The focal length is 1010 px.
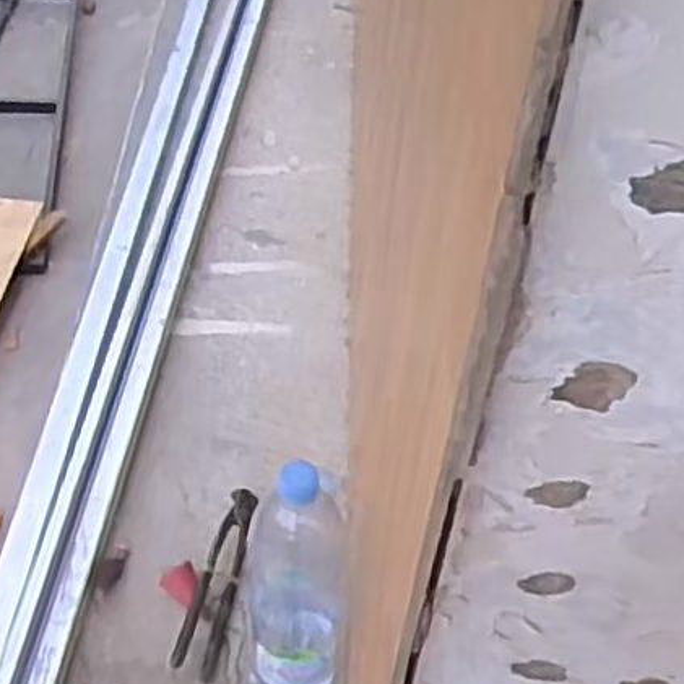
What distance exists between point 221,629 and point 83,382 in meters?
0.376

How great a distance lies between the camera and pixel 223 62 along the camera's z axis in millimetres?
1751

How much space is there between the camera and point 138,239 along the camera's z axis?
1.462 m

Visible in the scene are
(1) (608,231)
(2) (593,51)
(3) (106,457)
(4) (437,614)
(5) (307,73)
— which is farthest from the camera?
(5) (307,73)

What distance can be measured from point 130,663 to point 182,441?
27.7 cm

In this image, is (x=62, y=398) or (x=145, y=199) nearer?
(x=62, y=398)

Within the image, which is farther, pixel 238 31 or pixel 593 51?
pixel 238 31

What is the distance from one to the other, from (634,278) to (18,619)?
871mm

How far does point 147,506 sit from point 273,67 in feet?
3.054

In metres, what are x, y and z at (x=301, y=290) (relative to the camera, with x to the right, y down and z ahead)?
(-0.058, -0.073, 1.407)

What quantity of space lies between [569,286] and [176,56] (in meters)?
1.513

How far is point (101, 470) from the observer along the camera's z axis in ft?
3.904

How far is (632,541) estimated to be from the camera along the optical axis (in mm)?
499

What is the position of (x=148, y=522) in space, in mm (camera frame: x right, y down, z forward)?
(-223, 206, 1158)

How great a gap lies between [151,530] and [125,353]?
0.881 ft

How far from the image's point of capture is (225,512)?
118.3 centimetres

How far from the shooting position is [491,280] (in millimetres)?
355

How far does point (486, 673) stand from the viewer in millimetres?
604

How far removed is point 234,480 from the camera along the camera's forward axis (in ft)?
3.980

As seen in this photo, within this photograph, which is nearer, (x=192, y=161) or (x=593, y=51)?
(x=593, y=51)

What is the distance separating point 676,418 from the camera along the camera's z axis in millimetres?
429

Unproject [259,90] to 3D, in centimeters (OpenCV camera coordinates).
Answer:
(-14.5, -44.1, 174.0)

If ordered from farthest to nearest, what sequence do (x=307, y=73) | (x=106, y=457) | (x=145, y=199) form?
1. (x=307, y=73)
2. (x=145, y=199)
3. (x=106, y=457)
